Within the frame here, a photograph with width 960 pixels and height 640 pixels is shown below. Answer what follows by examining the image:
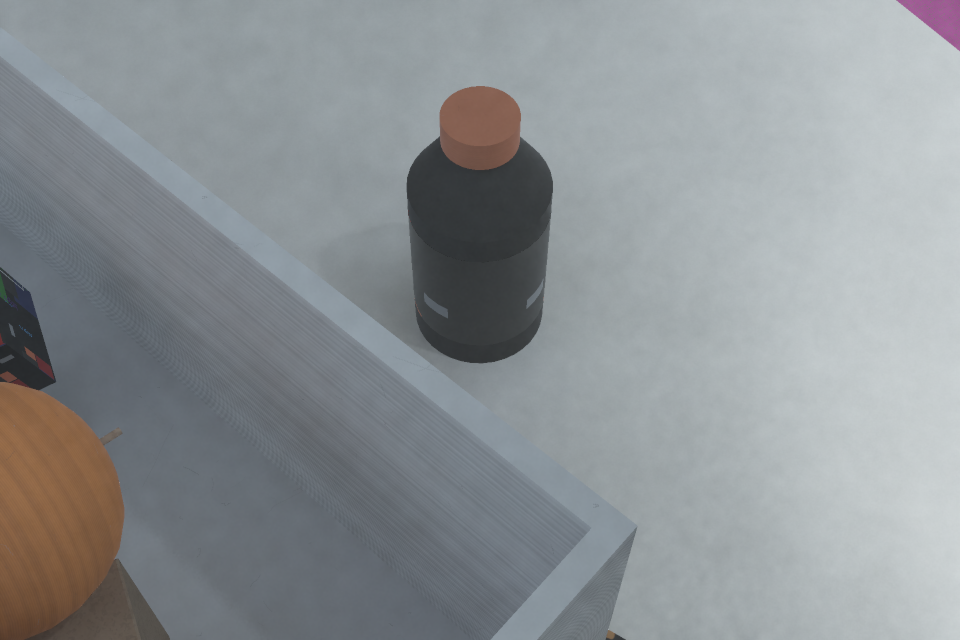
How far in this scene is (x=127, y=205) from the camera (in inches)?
15.53

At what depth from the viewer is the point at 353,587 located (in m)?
0.46

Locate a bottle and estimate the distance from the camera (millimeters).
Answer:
(479, 230), 447 millimeters

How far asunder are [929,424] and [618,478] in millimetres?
138

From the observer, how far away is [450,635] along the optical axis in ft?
1.47

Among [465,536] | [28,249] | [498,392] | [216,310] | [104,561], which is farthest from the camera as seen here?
[28,249]

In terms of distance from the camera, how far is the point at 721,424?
1.660ft

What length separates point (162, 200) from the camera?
0.36m

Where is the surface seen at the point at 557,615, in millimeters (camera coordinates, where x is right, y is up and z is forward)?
(19, -71, 282)

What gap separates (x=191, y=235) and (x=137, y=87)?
11.02 inches

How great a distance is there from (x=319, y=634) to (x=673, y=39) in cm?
36.9

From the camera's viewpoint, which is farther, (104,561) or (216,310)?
(216,310)

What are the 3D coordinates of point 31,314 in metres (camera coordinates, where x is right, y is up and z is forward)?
(-0.177, 0.002, 0.464)

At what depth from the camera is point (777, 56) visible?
630mm

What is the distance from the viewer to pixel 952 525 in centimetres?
48.0

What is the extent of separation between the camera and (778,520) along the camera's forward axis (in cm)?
48.1

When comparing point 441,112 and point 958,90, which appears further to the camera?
point 958,90

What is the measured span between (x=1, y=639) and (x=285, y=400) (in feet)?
0.40
